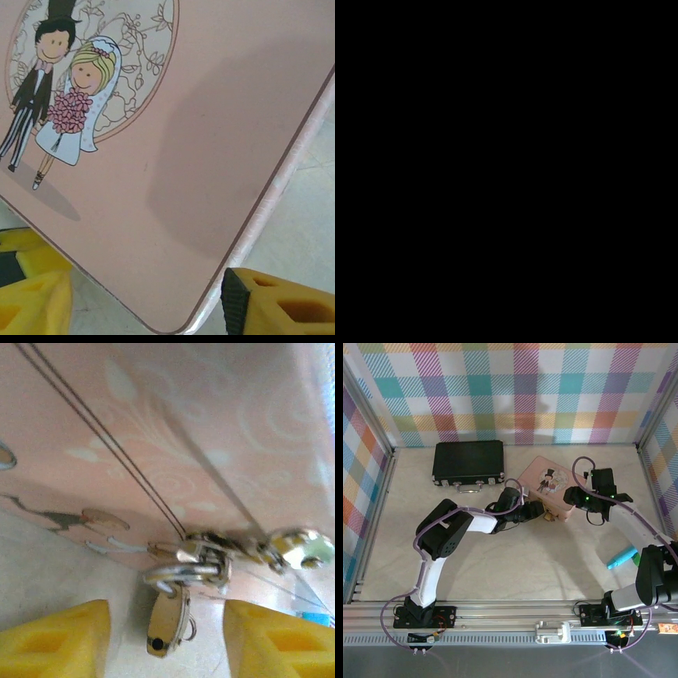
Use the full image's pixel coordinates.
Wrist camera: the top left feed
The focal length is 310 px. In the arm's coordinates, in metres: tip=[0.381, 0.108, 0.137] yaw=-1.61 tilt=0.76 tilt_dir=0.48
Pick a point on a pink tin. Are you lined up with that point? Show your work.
Pink tin: pixel (209, 139)
Spot straight below the gripper: (187, 270)
Offset right in the picture ~ 0.013 m
Offset up in the picture ~ 0.055 m
Picture right, in the arm's axes = (cos(yaw), sin(yaw)) = (cos(-1.61), sin(-1.61)) = (-0.039, -0.999)
Picture up, in the arm's axes = (-sin(yaw), cos(yaw)) = (0.999, -0.039)
Move = offset right * picture right + offset up * picture up = 0.013 * (-0.039, -0.999) + 0.055 * (0.999, -0.039) = (0.054, -0.015) m
Target = tip + move = (0.381, 0.108) + (0.054, -0.015) = (0.435, 0.093) m
Distance to move = sqrt(0.054**2 + (-0.015)**2) = 0.056 m
Lined up (within 0.02 m)? 0.056 >= 0.02, so no
